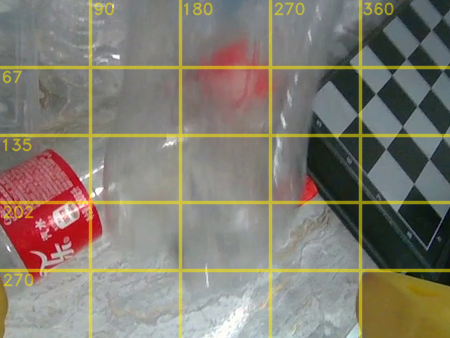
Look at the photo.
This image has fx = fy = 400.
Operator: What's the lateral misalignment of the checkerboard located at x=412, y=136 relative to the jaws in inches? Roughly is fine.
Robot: 9 inches right
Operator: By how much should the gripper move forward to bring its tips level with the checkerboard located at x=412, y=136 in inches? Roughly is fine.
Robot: approx. 11 inches
